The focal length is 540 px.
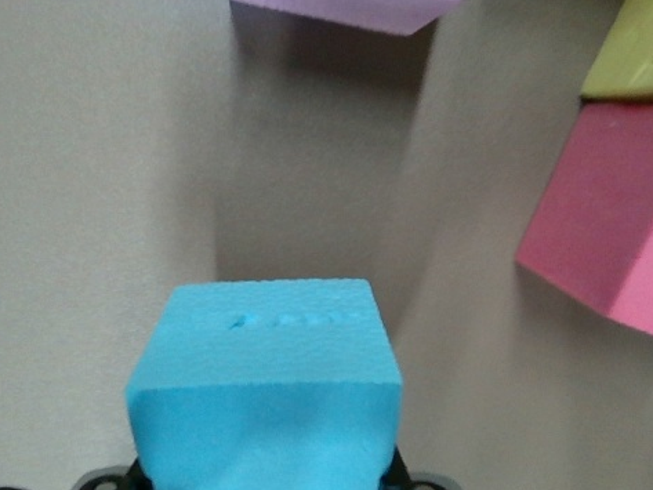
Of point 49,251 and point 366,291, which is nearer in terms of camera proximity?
point 366,291

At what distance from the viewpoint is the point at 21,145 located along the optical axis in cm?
17.6

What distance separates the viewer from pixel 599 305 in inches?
5.78

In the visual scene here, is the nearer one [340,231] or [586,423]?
[340,231]

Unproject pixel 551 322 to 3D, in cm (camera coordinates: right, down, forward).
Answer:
(8.7, 3.0, 20.8)

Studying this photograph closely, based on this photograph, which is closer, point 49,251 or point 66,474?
point 49,251

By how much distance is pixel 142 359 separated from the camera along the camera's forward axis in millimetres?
118

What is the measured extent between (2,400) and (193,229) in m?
0.101

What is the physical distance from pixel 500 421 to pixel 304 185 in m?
0.124

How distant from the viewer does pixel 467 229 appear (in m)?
0.196

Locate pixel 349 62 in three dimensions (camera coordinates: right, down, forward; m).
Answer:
(0.008, -0.060, 0.179)

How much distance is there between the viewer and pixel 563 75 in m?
0.186

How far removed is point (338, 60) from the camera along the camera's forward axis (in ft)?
0.585

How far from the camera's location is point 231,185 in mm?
185

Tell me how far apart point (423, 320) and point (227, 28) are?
0.124 m

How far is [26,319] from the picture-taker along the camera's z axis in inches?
7.48

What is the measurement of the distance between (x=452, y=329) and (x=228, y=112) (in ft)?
0.374
